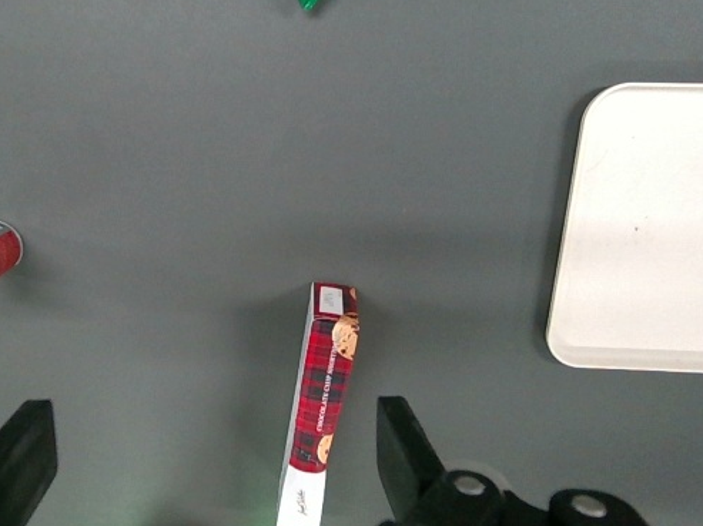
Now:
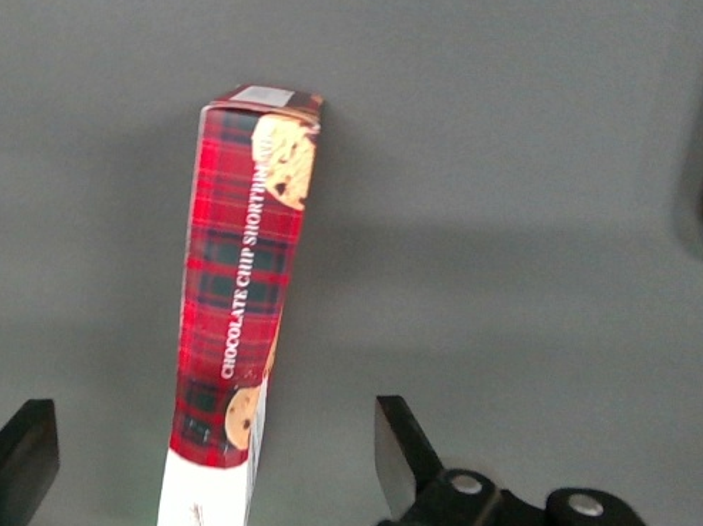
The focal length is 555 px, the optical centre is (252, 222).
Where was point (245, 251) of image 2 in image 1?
[328, 376]
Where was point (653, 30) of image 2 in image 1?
[514, 255]
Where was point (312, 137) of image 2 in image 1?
[356, 331]
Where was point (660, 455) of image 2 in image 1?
[543, 465]
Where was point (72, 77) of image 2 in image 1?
[228, 277]
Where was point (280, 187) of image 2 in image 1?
[343, 351]
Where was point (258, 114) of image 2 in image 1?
[334, 322]
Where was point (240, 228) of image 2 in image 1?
[325, 367]
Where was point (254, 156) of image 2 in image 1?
[332, 339]
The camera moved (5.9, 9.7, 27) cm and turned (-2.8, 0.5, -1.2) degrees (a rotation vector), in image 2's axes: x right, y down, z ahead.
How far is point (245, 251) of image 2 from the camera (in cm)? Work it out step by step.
Match in image 1: (328, 376)
Lens distortion: small
Corrected for the turn = (328, 376) rotated by (2.8, -0.5, 1.2) degrees = (319, 348)
Parallax in y = 348 - 251 = 97 px
Pixels from centre = 348 - 222 = 126 px
Depth = (focal length * move down - pixels from centre * move ahead) / parallax = (555 * 9.7 - 126 * 27) / 97 = (5383.5 - 3402) / 97 = 1981.5 / 97 = 20.4 cm
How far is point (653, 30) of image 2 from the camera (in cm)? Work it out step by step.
Match in image 1: (514, 255)
Lens distortion: small
Corrected for the turn = (514, 255) rotated by (2.8, -0.5, 1.2) degrees = (507, 233)
Parallax in y = 233 - 30 = 203 px
Pixels from centre = 233 - 222 = 11 px
Depth = (focal length * move down - pixels from centre * move ahead) / parallax = (555 * 9.7 - 11 * 27) / 203 = (5383.5 - 297) / 203 = 5086.5 / 203 = 25.1 cm
